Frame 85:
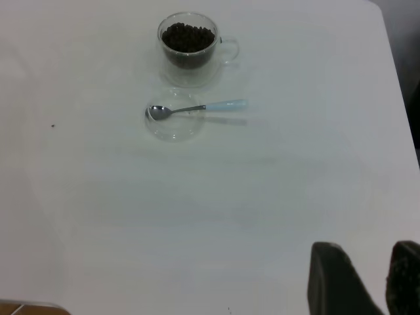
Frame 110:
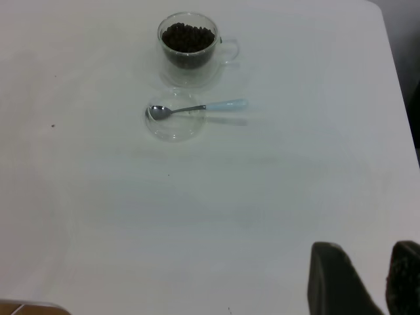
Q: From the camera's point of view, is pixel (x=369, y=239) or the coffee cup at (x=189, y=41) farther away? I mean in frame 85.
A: The coffee cup at (x=189, y=41) is farther.
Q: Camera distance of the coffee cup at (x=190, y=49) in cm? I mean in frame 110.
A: Approximately 57.3 cm.
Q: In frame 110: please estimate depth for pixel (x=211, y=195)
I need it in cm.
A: About 52.0 cm from the camera.
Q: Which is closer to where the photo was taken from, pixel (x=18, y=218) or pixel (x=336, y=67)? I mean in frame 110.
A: Looks like pixel (x=18, y=218).
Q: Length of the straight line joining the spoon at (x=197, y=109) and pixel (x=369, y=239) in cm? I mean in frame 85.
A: That's roughly 29.2 cm.
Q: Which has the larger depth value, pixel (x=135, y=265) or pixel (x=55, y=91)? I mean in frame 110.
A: pixel (x=55, y=91)
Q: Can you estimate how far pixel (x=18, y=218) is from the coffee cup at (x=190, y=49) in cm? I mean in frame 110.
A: Roughly 32.1 cm in a straight line.
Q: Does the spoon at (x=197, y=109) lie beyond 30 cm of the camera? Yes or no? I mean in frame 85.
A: Yes
